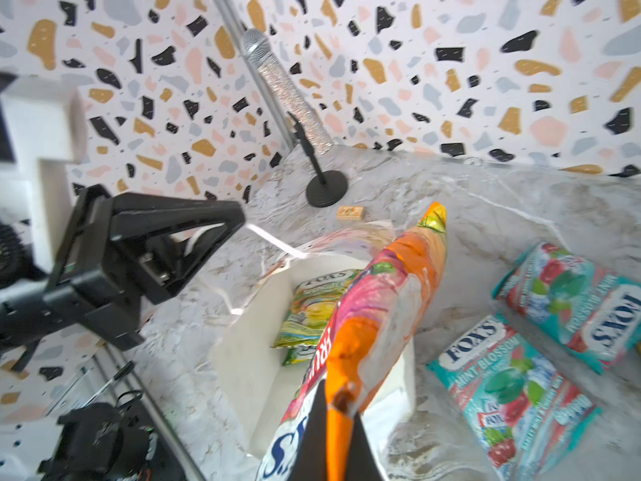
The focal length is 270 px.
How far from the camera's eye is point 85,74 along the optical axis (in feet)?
1.788

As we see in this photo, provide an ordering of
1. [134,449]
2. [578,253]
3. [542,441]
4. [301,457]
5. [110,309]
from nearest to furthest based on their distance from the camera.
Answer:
[301,457], [110,309], [542,441], [578,253], [134,449]

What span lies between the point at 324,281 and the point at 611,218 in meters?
0.467

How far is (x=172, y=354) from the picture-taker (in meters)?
0.577

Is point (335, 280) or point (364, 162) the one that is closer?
point (335, 280)

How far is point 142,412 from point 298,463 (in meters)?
0.613

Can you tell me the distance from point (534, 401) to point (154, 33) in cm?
90.8

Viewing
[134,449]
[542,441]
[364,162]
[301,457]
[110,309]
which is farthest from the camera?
[364,162]

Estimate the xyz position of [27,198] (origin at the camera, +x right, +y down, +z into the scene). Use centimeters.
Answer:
(-14.5, -2.0, 14.1)

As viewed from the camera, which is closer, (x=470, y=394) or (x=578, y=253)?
(x=470, y=394)

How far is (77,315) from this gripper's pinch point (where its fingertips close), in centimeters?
14.9

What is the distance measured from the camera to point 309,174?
0.768 meters

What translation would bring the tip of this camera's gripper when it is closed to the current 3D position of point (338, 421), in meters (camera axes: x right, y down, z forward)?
(0.001, -0.006, -0.024)

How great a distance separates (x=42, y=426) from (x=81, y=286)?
0.377 m

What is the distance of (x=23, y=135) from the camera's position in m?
0.126

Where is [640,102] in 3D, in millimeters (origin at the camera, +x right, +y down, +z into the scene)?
(475, -192, 373)

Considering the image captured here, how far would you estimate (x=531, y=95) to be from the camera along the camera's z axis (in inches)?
17.67

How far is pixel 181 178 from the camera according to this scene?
72.0 cm

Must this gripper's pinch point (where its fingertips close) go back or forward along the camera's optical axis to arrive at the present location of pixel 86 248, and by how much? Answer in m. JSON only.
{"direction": "forward", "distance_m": 0.067}

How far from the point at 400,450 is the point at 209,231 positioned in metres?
0.346

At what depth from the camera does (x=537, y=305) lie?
0.344 meters

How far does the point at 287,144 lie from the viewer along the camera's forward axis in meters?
0.936

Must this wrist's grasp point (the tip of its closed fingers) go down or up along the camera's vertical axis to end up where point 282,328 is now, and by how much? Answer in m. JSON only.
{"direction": "down", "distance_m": 0.074}

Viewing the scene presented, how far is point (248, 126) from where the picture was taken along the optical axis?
2.692 ft

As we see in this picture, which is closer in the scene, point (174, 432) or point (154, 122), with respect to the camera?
point (174, 432)

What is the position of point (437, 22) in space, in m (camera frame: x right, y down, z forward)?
(0.204, -0.354, 0.454)

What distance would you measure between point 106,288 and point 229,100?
2.402ft
